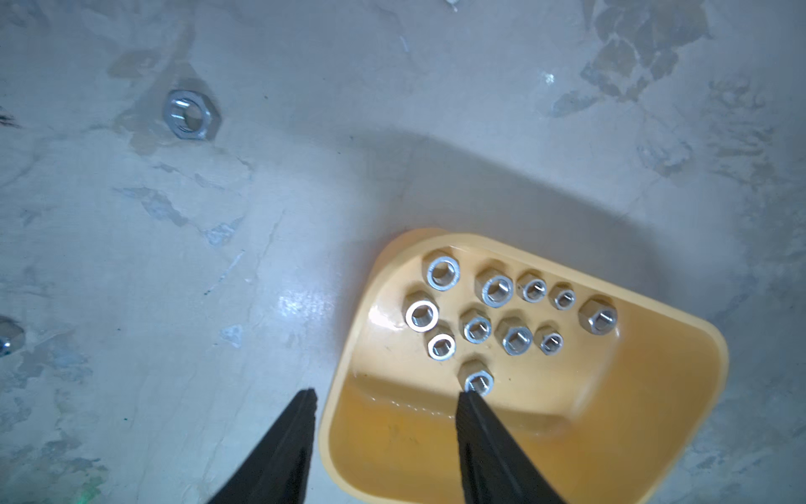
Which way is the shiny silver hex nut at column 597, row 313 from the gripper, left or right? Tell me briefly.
right
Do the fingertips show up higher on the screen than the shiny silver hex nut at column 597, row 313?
No.
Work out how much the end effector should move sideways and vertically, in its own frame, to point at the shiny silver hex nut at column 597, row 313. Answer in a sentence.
It's 16.1 cm right and 5.6 cm down in the gripper's frame.
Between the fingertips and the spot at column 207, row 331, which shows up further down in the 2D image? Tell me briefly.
The fingertips are further down in the 2D image.
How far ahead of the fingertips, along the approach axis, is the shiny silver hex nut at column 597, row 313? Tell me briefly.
Something like 11.1 cm.
